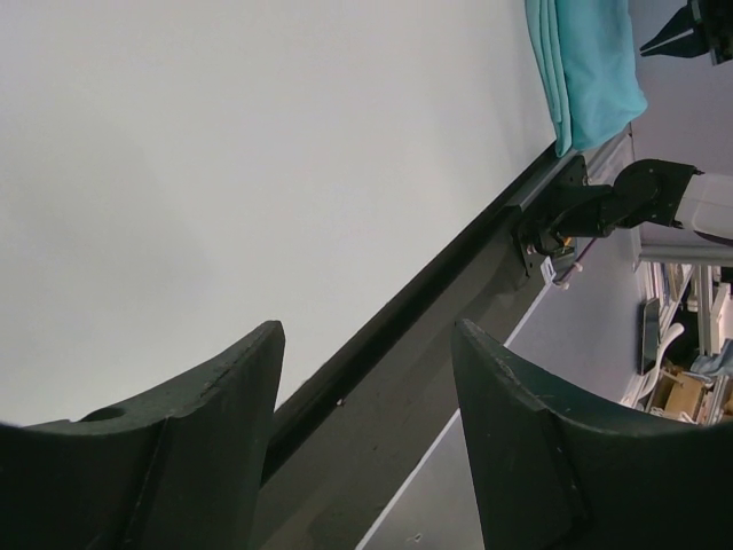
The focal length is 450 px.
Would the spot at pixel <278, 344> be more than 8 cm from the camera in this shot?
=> Yep.
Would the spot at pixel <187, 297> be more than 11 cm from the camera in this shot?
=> Yep.
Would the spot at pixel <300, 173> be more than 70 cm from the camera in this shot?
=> Nope.
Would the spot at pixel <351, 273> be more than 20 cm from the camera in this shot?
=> Yep.
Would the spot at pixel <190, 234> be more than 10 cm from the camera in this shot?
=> Yep.
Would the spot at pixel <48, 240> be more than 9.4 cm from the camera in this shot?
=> Yep.
